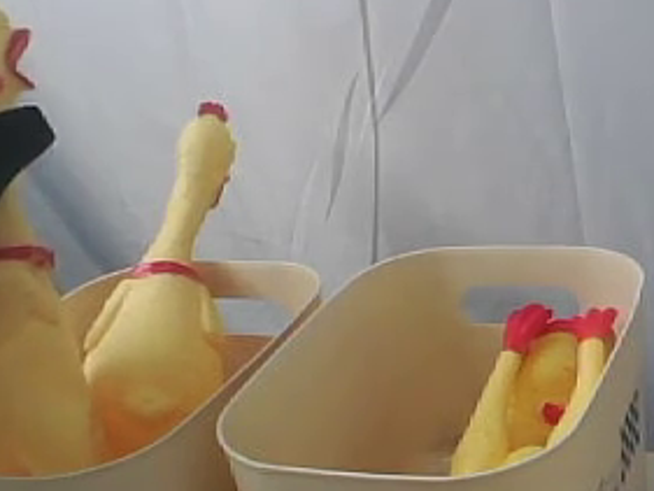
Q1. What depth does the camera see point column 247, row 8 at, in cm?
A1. 82.8 cm

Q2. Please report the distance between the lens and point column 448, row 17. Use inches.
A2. 30.0 in

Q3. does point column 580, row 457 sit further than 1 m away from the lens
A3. no

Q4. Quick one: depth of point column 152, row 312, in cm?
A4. 66.7 cm

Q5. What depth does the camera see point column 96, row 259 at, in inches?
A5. 40.0 in

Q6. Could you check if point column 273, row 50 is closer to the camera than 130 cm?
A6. yes

